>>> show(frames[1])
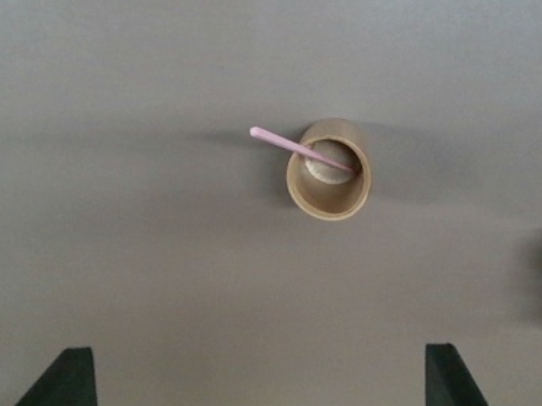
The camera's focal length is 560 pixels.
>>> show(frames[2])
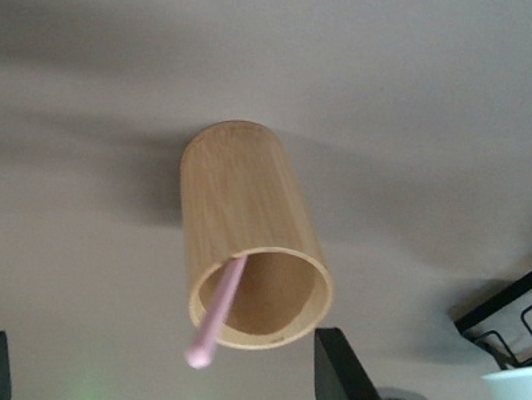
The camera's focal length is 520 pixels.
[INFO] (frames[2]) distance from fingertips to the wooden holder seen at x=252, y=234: 11.1 cm
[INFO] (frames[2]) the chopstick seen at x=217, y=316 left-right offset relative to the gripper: 1.9 cm right
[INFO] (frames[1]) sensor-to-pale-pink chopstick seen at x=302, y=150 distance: 51.9 cm
